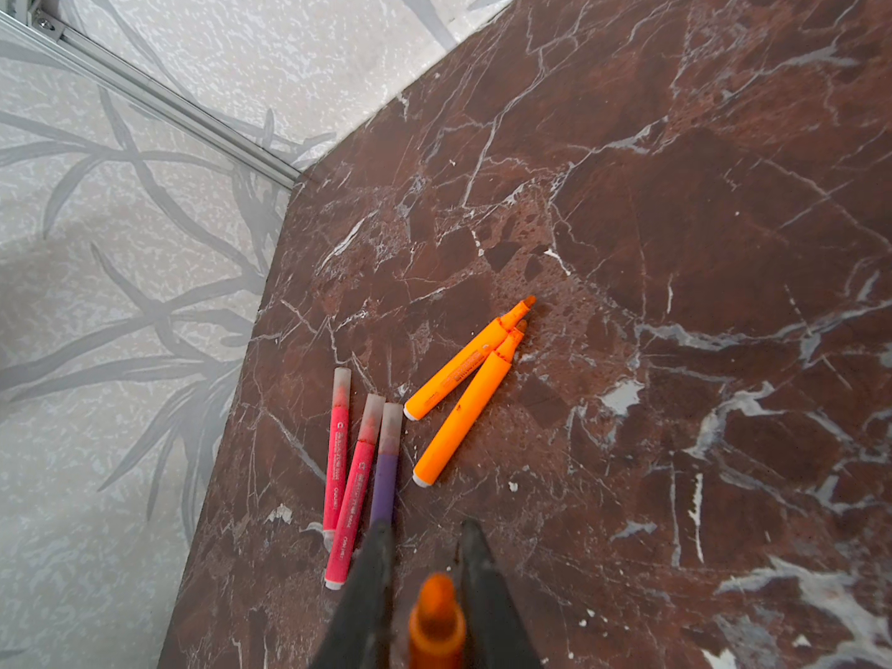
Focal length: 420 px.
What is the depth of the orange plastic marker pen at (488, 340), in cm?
29.0
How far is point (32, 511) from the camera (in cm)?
49.3
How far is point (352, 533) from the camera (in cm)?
31.6
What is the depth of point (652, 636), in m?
0.174
